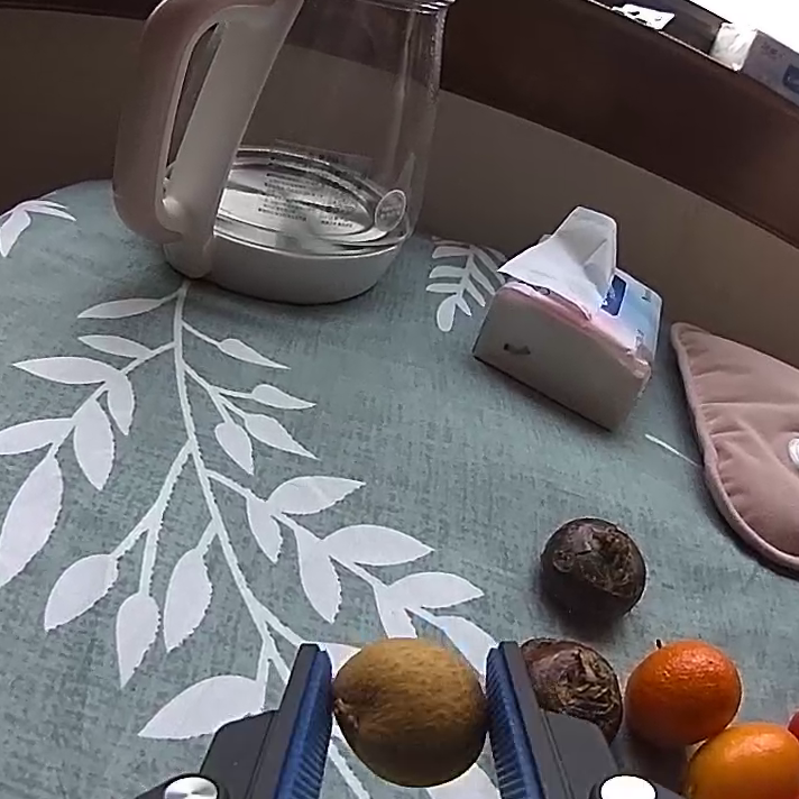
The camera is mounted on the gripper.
For someone facing the lens head-on, which arm, left or right, would have to reach across their body to touch the tissue pack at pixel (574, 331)?
(1) left
(2) right
2
On which side should I place a label so it stays clear of the tissue pack, left or right?
(1) left
(2) right
1
